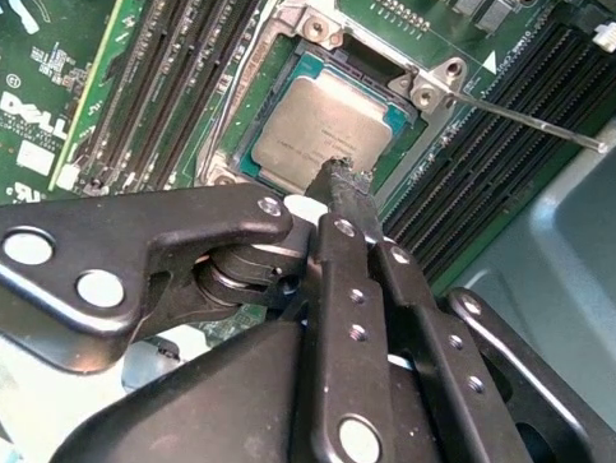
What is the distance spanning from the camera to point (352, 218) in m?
0.133

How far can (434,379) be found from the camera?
0.283 feet

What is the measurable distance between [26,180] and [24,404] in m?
0.170

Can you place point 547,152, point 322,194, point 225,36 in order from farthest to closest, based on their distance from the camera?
point 547,152 → point 225,36 → point 322,194

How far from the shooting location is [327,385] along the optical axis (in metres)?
0.068

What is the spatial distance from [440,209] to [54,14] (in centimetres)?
16.3

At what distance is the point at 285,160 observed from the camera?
19.2cm

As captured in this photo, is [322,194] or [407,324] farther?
[322,194]

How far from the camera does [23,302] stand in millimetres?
63

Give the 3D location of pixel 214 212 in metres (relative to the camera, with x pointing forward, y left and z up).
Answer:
(0.099, 0.018, 0.004)

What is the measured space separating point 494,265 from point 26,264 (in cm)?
19.2

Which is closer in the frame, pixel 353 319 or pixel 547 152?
pixel 353 319

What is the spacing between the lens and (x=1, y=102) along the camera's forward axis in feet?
0.620

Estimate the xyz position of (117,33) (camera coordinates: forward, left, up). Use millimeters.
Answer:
(153, 59, 61)

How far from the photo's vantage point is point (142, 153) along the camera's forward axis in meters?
0.197

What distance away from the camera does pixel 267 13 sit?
0.561 feet

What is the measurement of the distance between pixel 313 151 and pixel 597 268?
0.109 meters

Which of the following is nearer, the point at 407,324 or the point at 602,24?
the point at 407,324

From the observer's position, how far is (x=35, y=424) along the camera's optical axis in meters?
0.064

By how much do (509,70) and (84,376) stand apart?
0.563 ft

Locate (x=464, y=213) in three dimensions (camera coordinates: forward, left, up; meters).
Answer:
(0.211, -0.065, 0.007)

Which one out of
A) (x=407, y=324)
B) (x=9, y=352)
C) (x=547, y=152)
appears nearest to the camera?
(x=9, y=352)
